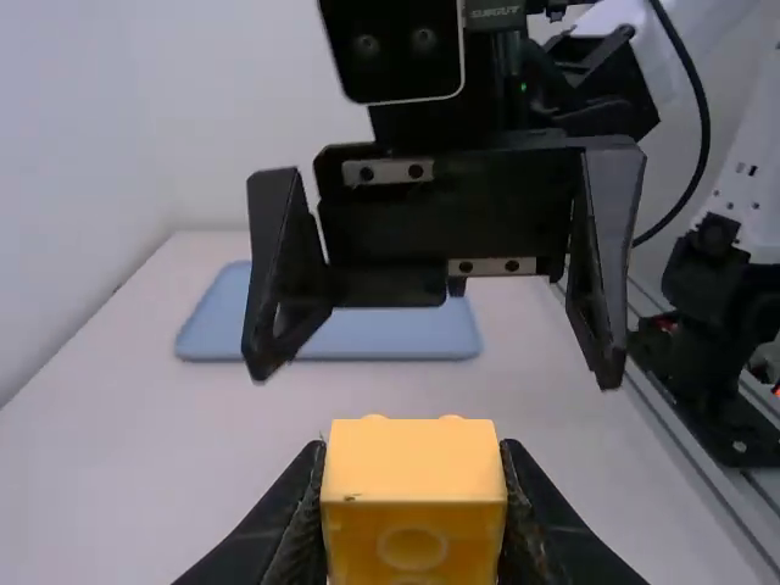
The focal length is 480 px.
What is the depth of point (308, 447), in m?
0.087
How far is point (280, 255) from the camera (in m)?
0.153
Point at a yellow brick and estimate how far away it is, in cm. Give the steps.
Position in the image: (412, 500)
Endpoints: (321, 500), (505, 500)
Span in pixels = 505 − 321 = 184 px
True span ≈ 3.0 cm
Depth = focal length × true span ÷ span in pixels = 480 × 3.0 ÷ 184 = 7.8 cm
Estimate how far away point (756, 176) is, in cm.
36.0
